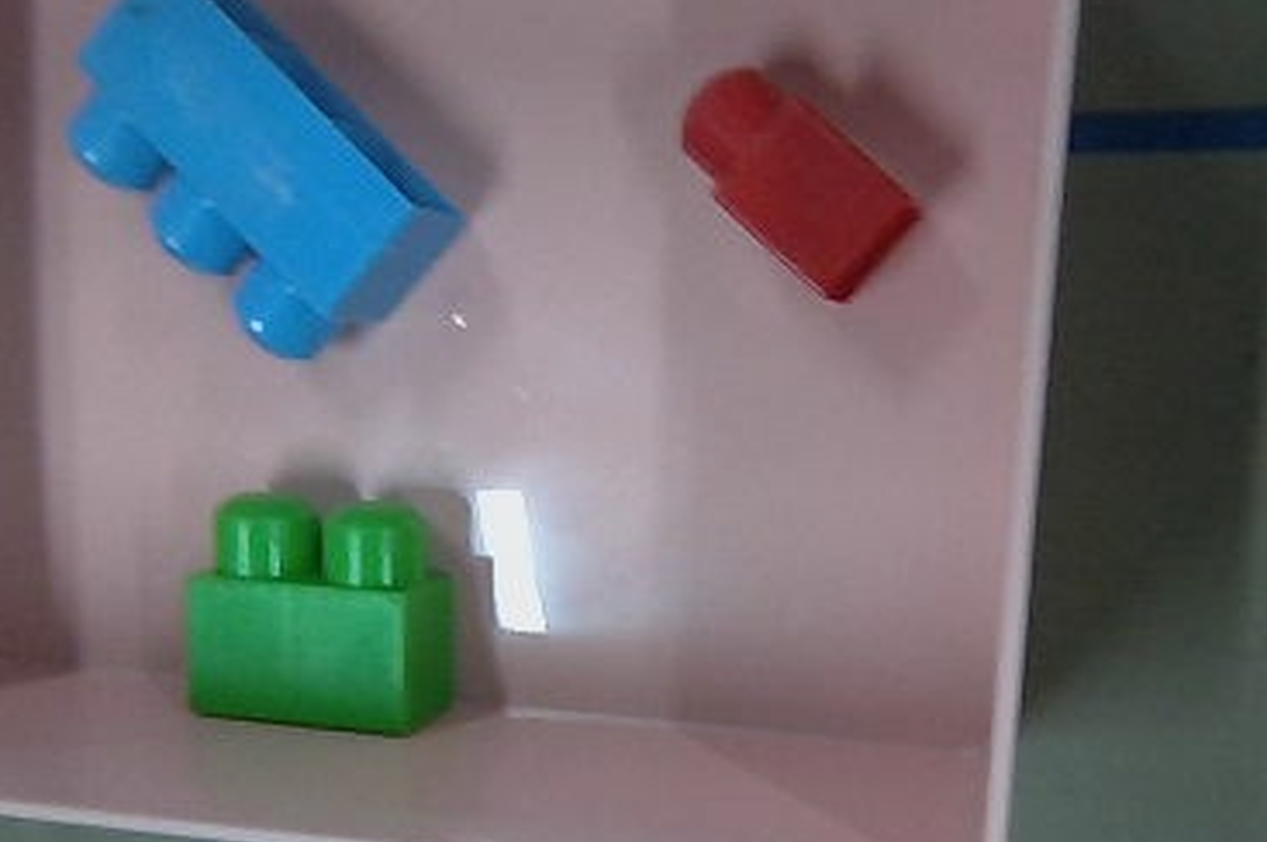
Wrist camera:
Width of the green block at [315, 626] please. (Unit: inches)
about 2.7 inches
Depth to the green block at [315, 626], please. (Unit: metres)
about 0.417 metres
